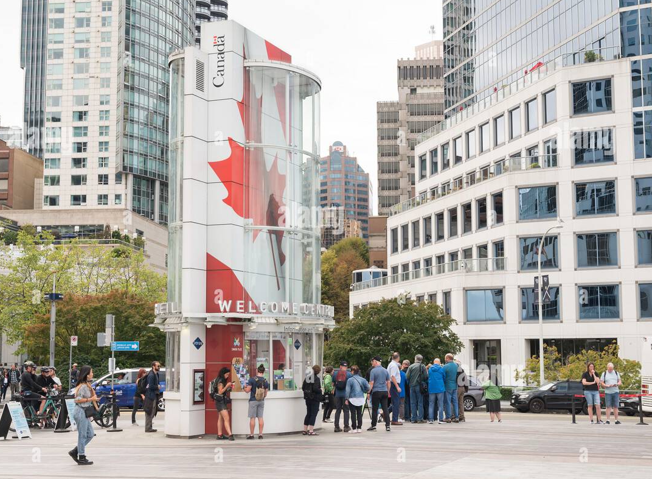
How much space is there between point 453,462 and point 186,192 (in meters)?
9.79

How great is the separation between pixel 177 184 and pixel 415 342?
17.8m

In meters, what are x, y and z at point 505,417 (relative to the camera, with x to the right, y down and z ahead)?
(6.46, 6.39, 29.49)

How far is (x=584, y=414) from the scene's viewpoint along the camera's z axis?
30.7m

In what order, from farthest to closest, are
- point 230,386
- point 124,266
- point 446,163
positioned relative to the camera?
point 446,163, point 124,266, point 230,386

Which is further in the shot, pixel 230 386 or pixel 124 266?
pixel 124 266

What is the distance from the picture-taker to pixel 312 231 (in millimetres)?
22812

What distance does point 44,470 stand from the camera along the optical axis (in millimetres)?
14475

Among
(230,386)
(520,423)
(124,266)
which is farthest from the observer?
(124,266)

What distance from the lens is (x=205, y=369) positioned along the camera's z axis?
811 inches

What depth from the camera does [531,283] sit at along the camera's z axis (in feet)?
185

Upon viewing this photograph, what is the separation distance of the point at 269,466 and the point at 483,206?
4863cm

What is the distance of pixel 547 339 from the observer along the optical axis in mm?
55420

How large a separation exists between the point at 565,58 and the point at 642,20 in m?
5.43

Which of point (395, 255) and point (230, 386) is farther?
point (395, 255)

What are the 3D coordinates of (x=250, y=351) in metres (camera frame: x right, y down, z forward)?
(-1.96, 2.89, 21.05)

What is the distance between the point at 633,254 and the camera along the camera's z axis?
53.7 metres

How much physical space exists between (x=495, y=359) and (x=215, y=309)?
4037cm

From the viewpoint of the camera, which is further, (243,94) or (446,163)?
(446,163)

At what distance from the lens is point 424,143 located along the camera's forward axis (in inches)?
3035

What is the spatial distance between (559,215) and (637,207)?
4944 millimetres

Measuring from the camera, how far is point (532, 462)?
1527 centimetres

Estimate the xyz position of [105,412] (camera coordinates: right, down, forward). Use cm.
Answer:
(-726, 571, 2674)
